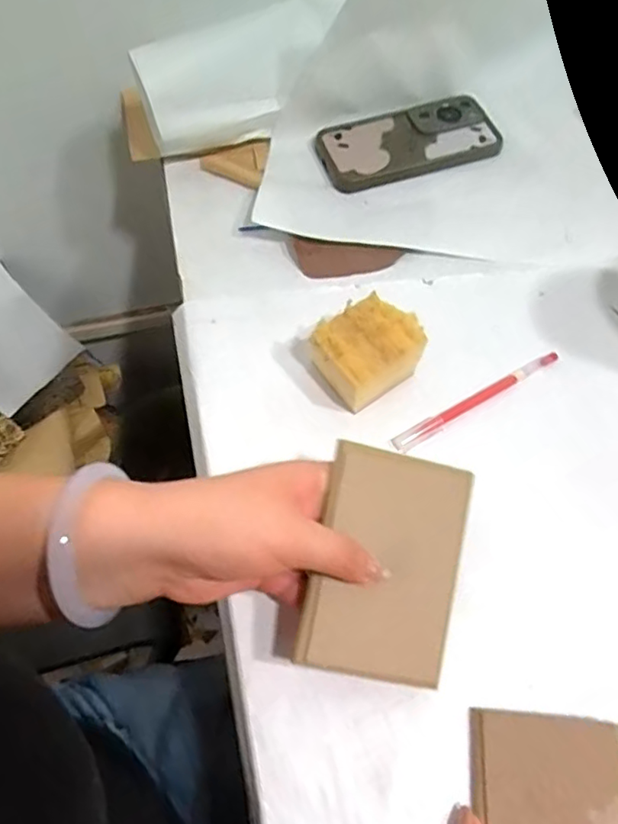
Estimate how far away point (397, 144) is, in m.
0.56
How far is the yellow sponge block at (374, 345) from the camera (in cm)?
43.1
